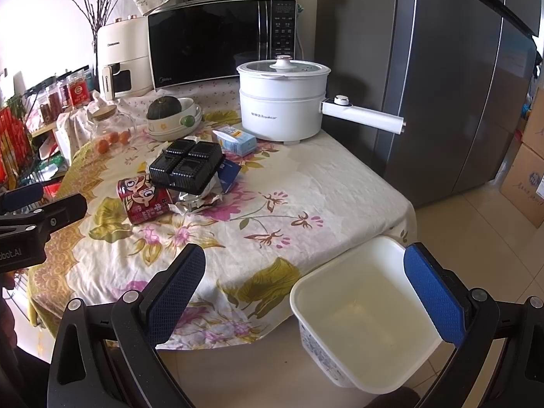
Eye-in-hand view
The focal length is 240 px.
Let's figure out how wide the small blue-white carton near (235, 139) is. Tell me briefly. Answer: That'd be about 2.3 in.
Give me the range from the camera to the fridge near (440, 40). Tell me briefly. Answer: Estimated at 17.2 in.
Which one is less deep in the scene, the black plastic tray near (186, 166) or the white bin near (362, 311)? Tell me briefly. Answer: The black plastic tray, I think.
